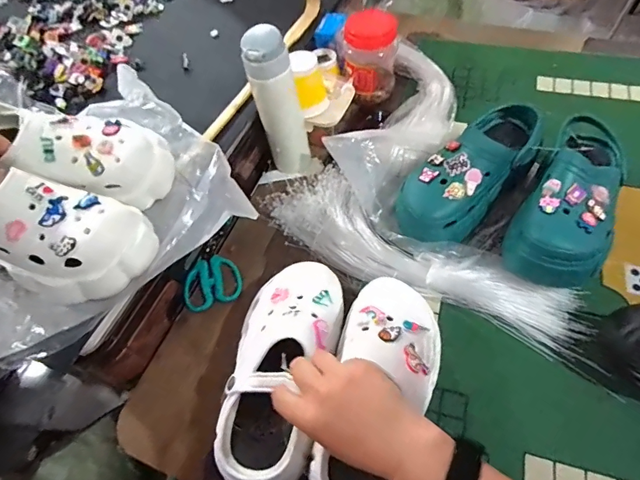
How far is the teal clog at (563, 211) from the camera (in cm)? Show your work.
Opposite edges: (607, 127), (530, 281)
Real span: about 23.3 cm
Span in pixels = sqrt((607 - 530)^2 + (281 - 127)^2) = 172 px
Focal length: about 430 px
Distance = focal length * real span / span in pixels = 430 * 23.3 / 172 = 58.2 cm
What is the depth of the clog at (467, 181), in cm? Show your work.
Opposite edges: (520, 104), (411, 238)
Real span: about 24.6 cm
Span in pixels = sqrt((520 - 411)^2 + (238 - 104)^2) = 173 px
Distance = focal length * real span / span in pixels = 430 * 24.6 / 173 = 61.1 cm
